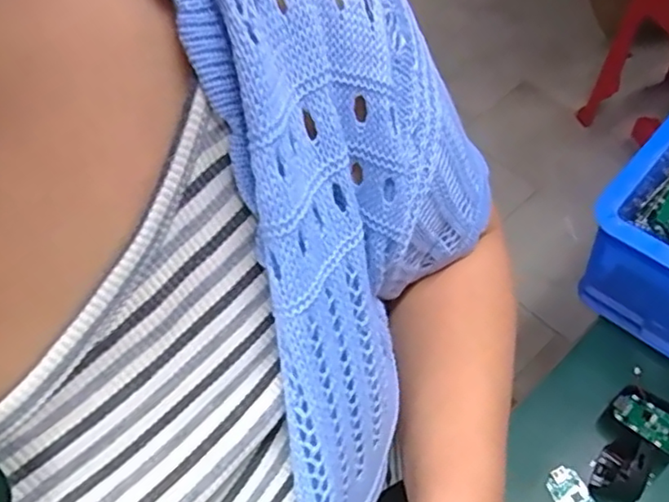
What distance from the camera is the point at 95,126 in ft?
0.520

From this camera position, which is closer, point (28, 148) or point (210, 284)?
point (28, 148)

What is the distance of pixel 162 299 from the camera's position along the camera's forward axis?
0.177m

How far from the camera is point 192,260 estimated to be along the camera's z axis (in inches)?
7.10

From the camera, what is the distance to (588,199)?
173.5 cm

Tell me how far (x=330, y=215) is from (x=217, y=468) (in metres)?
0.084

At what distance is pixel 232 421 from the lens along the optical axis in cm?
19.6

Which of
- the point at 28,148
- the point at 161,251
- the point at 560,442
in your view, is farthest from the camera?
the point at 560,442

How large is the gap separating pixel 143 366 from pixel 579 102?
1.874m

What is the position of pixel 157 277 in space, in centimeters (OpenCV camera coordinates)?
(-4.7, 0.7, 17.5)

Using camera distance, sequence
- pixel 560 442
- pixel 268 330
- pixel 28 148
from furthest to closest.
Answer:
pixel 560 442 > pixel 268 330 > pixel 28 148

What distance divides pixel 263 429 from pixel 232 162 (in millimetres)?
85

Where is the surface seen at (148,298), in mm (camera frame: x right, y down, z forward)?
(-50, 13, 175)

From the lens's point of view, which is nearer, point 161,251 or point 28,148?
point 28,148

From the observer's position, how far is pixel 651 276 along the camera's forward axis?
493 mm

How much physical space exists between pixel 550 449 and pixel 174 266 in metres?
0.455

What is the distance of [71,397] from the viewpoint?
0.554 feet

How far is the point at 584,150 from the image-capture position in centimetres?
177.4

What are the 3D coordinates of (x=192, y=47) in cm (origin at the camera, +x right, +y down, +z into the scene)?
(-3.6, -5.3, 16.7)

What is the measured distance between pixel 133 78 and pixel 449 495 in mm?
189

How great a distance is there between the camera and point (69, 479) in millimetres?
175

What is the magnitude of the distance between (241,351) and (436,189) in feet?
0.379
